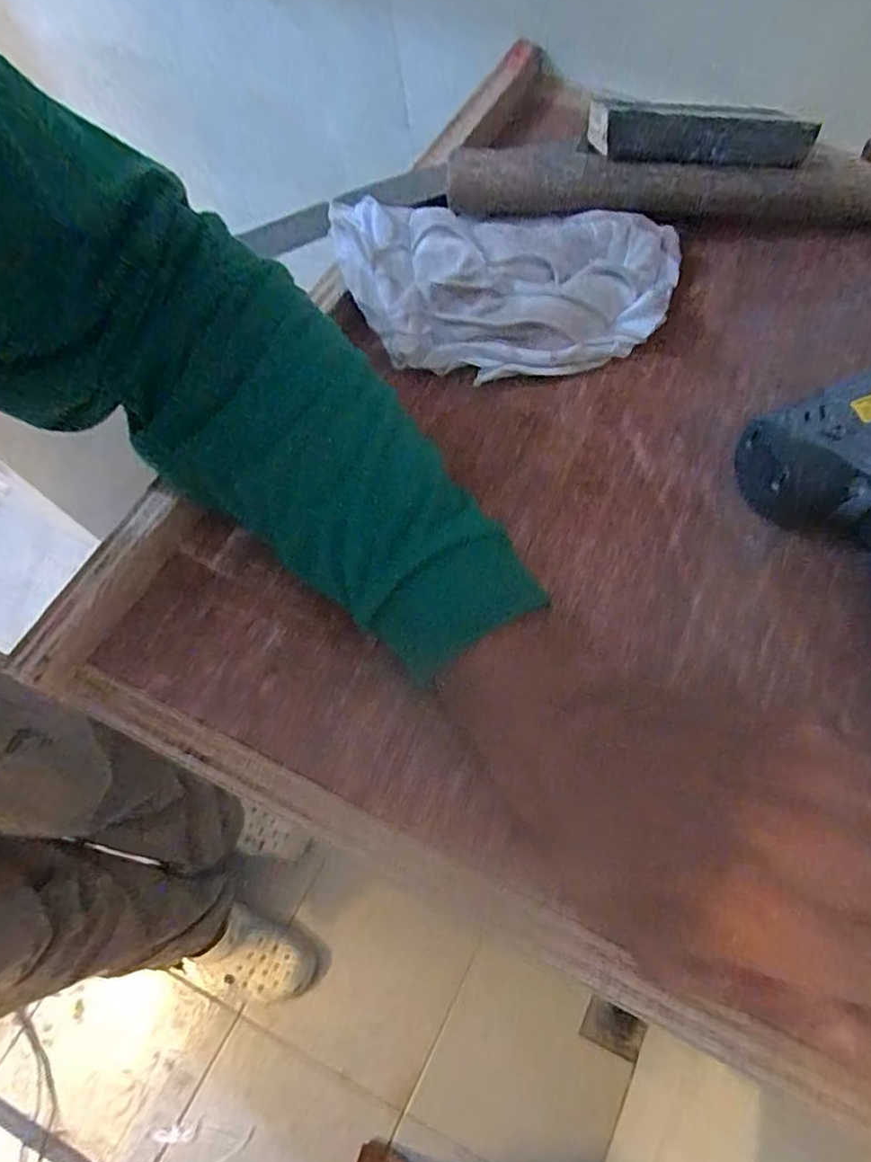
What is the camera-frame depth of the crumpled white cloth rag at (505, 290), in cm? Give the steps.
Edge pixels: (332, 252), (680, 274)
Physical size across the line of sight ≈ 19.2 cm
Apparent size = sqrt((680 - 332)^2 + (274 - 252)^2) = 349 px
Focal length ≈ 620 px
Depth = focal length * physical size / apparent size = 620 * 19.2 / 349 = 34.1 cm
